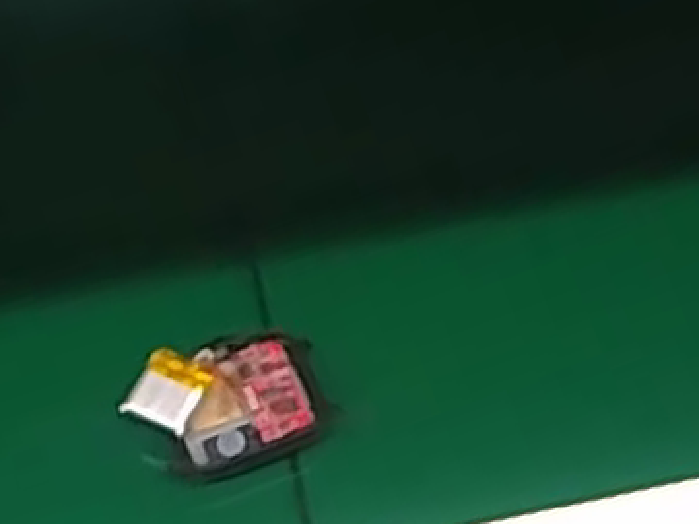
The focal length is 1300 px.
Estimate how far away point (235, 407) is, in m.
0.357
